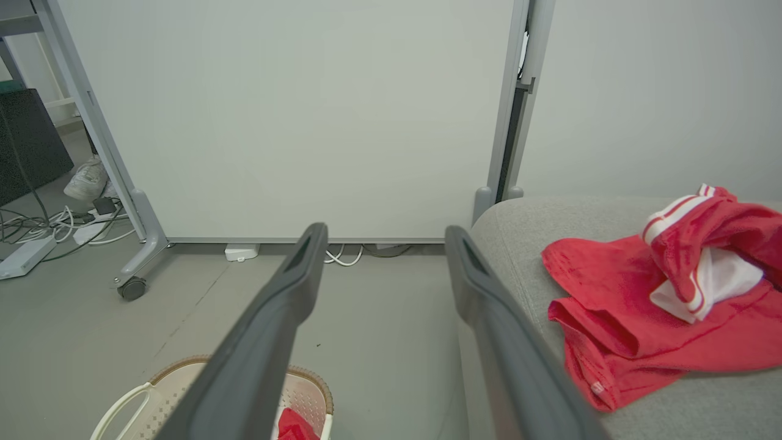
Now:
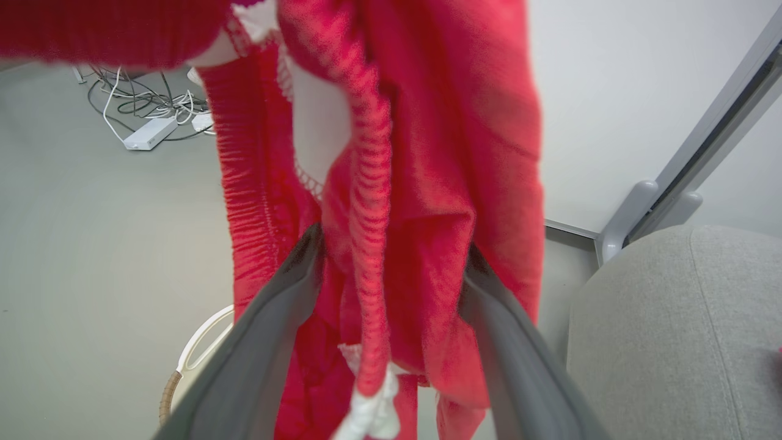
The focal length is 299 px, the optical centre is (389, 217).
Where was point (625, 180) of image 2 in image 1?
[466, 191]
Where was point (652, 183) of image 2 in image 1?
[486, 188]
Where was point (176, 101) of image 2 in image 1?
[53, 220]
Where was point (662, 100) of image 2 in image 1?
[466, 129]
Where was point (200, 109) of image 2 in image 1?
[81, 222]
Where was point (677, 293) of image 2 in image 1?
[490, 246]
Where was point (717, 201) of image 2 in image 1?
[533, 188]
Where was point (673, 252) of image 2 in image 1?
[487, 222]
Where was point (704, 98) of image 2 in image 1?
[490, 121]
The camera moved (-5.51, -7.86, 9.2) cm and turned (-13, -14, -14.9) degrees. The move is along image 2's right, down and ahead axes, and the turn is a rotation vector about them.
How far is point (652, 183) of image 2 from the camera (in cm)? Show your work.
In image 1: (486, 188)
Lens distortion: too large to triangulate
Depth ≈ 55.5 cm
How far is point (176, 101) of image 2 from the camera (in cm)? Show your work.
In image 1: (53, 220)
Lens distortion: too large to triangulate
Depth ≈ 120.6 cm
